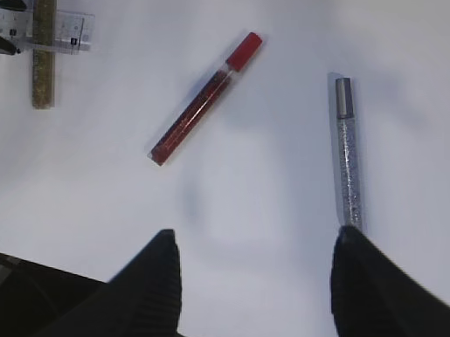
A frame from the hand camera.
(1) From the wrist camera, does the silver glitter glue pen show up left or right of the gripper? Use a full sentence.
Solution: From the hand's current position, the silver glitter glue pen is to the right.
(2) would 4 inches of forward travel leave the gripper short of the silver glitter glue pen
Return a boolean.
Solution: True
